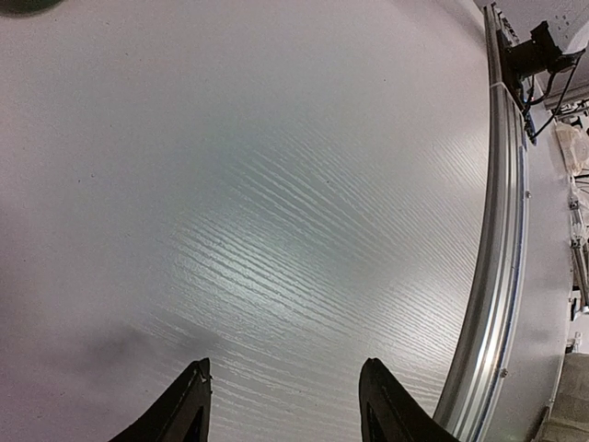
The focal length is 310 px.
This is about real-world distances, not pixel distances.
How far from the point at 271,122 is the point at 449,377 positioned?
0.259m

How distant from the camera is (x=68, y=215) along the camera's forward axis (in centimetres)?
11.2

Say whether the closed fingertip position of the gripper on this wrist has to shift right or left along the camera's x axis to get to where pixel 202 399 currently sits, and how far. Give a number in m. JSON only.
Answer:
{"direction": "left", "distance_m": 0.026}

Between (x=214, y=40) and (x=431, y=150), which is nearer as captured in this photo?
(x=214, y=40)

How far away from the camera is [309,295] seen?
0.168 metres

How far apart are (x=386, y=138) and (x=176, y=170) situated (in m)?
0.153

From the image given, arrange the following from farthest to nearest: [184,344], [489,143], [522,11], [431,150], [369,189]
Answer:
[522,11] → [489,143] → [431,150] → [369,189] → [184,344]

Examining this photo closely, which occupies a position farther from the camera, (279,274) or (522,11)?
(522,11)

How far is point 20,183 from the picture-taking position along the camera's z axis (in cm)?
10.1

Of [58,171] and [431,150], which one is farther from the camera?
[431,150]

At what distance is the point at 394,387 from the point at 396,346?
0.140m

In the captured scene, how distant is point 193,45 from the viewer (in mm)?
151

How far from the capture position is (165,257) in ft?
0.433

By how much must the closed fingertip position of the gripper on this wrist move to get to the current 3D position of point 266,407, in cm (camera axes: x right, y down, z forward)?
(-1.0, 4.9, 5.2)

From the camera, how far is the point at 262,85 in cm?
17.0

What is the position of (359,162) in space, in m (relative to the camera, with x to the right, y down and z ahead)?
(0.048, -0.035, 0.200)

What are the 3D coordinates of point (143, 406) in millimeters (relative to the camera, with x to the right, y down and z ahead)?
(-65, 87, 115)

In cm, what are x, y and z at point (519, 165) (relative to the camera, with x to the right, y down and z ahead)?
(33.3, -7.1, 35.7)

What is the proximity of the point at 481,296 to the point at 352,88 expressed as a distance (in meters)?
0.238

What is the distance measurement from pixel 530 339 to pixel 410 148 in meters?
0.350

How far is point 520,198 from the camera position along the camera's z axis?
339 mm

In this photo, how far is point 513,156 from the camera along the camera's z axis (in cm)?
34.8

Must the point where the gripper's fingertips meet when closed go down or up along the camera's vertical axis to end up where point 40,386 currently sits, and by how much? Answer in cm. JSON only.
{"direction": "down", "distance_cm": 2.1}

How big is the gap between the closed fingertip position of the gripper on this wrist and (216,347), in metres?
0.056

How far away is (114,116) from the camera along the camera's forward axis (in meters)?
0.127

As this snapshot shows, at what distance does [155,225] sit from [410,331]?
0.186 m

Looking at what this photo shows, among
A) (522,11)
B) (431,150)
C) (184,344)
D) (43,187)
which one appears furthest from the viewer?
(522,11)
